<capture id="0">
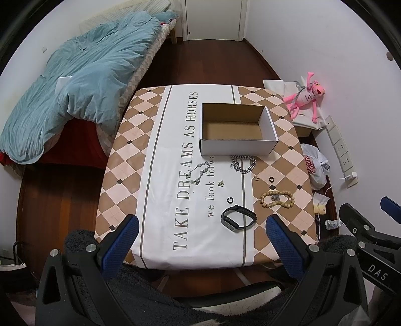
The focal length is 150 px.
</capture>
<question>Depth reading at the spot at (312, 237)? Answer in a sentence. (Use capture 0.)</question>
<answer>From the lens, the spot at (312, 237) is about 29.0 centimeters away.</answer>
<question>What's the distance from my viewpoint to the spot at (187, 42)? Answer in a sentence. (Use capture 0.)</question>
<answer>Looking through the camera, the spot at (187, 42) is about 174.0 centimeters away.</answer>
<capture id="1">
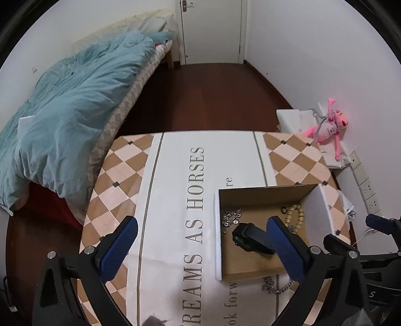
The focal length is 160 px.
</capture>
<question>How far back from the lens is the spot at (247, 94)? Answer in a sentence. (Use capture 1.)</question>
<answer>Looking through the camera, the spot at (247, 94) is about 137.6 centimeters away.</answer>
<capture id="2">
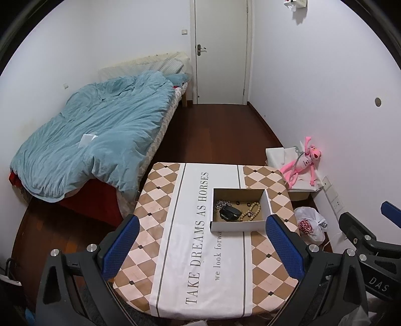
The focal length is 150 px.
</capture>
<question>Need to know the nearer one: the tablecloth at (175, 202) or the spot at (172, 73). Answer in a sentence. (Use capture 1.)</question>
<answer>Depth-wise, of the tablecloth at (175, 202) and the spot at (172, 73), the nearer is the tablecloth at (175, 202).</answer>
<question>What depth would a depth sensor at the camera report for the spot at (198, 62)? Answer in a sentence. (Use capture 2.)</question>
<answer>The spot at (198, 62) has a depth from the camera of 196.3 centimeters.</answer>
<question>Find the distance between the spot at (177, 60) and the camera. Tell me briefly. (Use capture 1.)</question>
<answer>The spot at (177, 60) is at a depth of 192.5 centimeters.</answer>
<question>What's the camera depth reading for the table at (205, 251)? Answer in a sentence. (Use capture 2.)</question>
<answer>As far as I can tell, the table at (205, 251) is 40.2 centimeters from the camera.</answer>
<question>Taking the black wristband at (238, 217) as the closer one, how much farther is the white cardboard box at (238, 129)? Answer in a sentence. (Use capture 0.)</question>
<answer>The white cardboard box at (238, 129) sits deeper in the scene than the black wristband at (238, 217), by 9.7 centimeters.</answer>
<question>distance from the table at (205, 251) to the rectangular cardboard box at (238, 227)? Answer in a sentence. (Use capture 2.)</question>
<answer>In the real scene, the table at (205, 251) and the rectangular cardboard box at (238, 227) are separated by 11.7 centimeters, point to point.</answer>
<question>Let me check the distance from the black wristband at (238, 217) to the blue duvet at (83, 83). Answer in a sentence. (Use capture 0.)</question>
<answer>The Euclidean distance from the black wristband at (238, 217) to the blue duvet at (83, 83) measures 63.5 centimeters.</answer>
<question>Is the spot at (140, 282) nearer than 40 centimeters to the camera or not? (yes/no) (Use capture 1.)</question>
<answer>Yes</answer>
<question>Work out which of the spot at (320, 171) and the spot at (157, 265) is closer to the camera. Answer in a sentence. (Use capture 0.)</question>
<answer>For the spot at (320, 171) versus the spot at (157, 265), closer to the camera is the spot at (157, 265).</answer>
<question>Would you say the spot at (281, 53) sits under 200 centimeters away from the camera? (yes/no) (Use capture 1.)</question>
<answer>Yes</answer>
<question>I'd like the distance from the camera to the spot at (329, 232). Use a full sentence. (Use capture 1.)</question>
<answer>The distance between the camera and the spot at (329, 232) comes out to 15.9 centimeters.</answer>
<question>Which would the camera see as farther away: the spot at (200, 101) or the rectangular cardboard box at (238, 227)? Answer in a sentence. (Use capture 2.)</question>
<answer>Comparing the rectangular cardboard box at (238, 227) and the spot at (200, 101), the more distant object is the spot at (200, 101).</answer>
